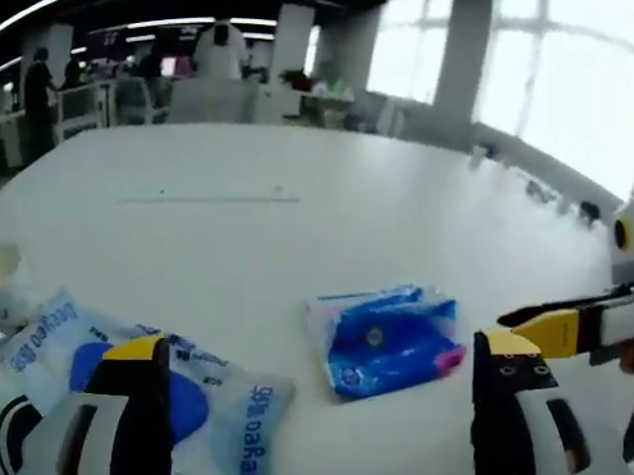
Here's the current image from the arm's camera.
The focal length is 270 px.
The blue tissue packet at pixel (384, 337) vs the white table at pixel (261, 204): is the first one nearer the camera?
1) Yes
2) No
1) Yes
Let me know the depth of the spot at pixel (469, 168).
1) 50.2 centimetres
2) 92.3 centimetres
2) 92.3 centimetres
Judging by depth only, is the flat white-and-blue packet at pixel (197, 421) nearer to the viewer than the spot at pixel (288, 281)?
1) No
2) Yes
2) Yes
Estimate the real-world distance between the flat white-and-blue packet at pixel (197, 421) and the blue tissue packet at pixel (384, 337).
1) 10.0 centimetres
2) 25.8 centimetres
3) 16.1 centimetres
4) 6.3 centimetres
3) 16.1 centimetres
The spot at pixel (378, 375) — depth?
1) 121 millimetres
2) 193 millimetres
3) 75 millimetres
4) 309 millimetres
2) 193 millimetres
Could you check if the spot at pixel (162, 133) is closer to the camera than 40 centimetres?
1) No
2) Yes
1) No
